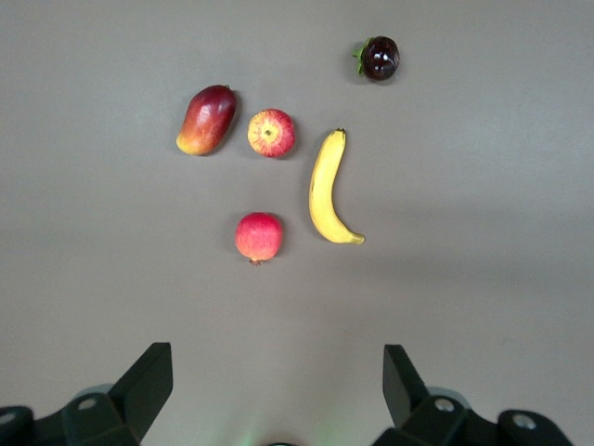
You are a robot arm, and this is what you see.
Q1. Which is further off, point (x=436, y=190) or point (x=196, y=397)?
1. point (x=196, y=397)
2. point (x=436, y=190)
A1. 1. point (x=196, y=397)

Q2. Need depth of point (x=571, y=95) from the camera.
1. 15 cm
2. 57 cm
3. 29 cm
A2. 2. 57 cm

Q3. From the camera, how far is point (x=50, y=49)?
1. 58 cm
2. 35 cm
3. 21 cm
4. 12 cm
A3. 1. 58 cm

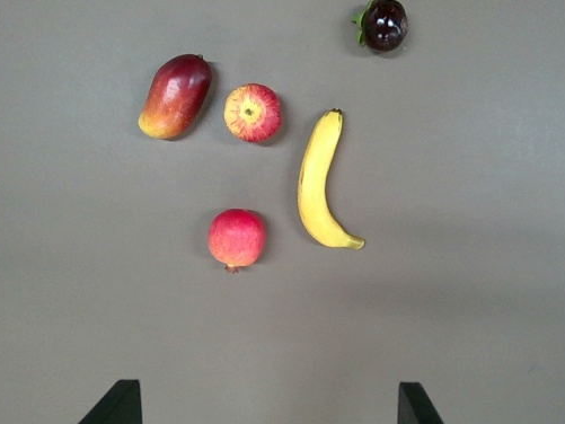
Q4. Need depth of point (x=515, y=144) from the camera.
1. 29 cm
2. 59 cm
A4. 2. 59 cm

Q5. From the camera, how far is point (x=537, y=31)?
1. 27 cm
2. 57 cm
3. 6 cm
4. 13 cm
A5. 2. 57 cm

